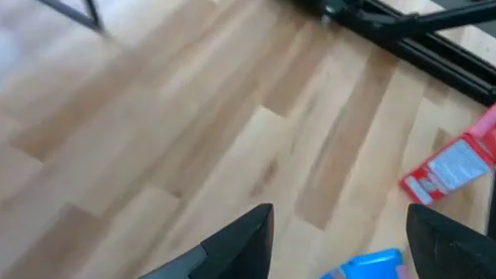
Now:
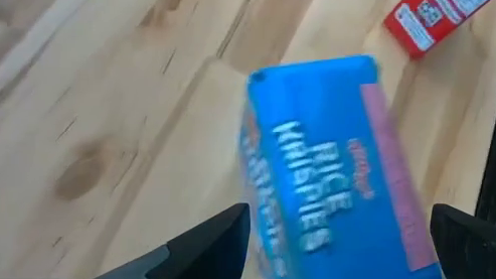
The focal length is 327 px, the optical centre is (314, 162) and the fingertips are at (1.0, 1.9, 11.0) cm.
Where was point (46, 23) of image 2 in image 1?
[198, 196]
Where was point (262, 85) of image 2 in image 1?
[353, 268]
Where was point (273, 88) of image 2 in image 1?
[359, 270]
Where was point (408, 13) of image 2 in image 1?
[414, 182]
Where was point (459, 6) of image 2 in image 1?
[445, 185]
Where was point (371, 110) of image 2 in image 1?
out of view
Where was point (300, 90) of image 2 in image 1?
[370, 271]
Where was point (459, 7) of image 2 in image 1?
[445, 186]
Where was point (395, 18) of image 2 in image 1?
[406, 183]
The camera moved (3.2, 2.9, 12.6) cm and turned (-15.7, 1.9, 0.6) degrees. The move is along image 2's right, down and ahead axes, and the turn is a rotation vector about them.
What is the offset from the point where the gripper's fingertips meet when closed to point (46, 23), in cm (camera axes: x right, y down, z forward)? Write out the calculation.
Match in image 1: (198, 196)
Lens distortion: small
Without the rotation = (198, 196) rotated by (15.7, -1.9, -0.6) degrees = (184, 107)
Disparity in x = 184 - 46 = 138 px
Pixels from centre = 184 - 314 = -130 px
Depth = (focal length * move right - pixels from centre * move ahead) / disparity = (327 * 3.2 - (-130) * 12.6) / 138 = (1046.4 - (-1638)) / 138 = 2684.4 / 138 = 19.5 cm
Right of the camera ≈ -16.2 cm
Down from the camera ≈ -8.4 cm
Offset = (right, down, depth) - fingertips = (-16.2, -8.4, 19.5) - (1.0, 1.9, 11.0) = (-17.2, -10.3, 8.5) cm
Between the fingers? no
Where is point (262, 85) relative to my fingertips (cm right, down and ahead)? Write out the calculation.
Match in image 1: (353, 268)
Lens distortion: small
Without the rotation = (353, 268) rotated by (15.7, -1.9, -0.6) degrees = (341, 174)
Disparity in y = 174 - 85 = 89 px
Pixels from centre = 174 - 162 = 12 px
Depth = (focal length * move down - pixels from centre * move ahead) / disparity = (327 * 2.9 - 12 * 12.6) / 89 = (948.3 - 151.2) / 89 = 797.1 / 89 = 9.0 cm
Right of the camera = (x - centre x) * depth / focal length = (262 - 314) * 9.0 / 327 = -1.4 cm
Down from the camera = (y - centre y) * depth / focal length = (85 - 162) * 9.0 / 327 = -2.1 cm
Offset = (right, down, depth) - fingertips = (-1.4, -2.1, 9.0) - (1.0, 1.9, 11.0) = (-2.4, -4.0, -2.0) cm
Between the fingers? no
